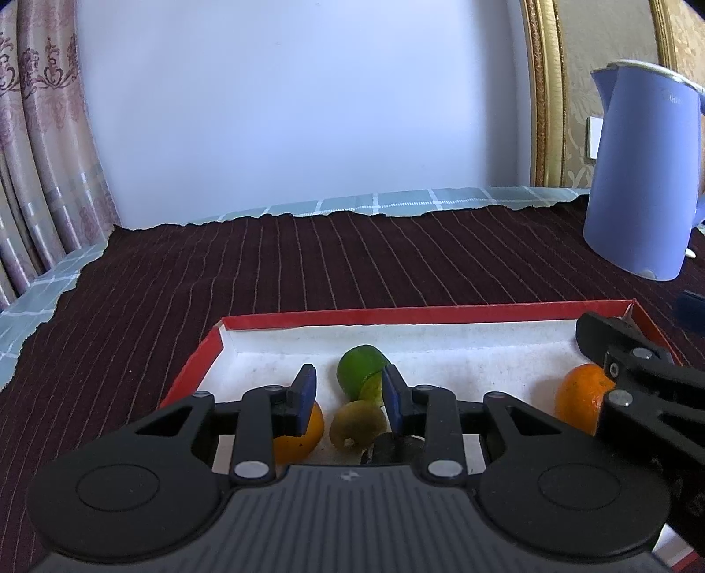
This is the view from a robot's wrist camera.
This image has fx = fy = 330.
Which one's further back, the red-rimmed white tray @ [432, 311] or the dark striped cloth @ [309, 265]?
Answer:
the dark striped cloth
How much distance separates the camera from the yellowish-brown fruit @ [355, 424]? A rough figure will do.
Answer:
15cm
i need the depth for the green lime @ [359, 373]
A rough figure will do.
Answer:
18cm
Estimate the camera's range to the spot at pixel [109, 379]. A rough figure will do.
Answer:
23cm
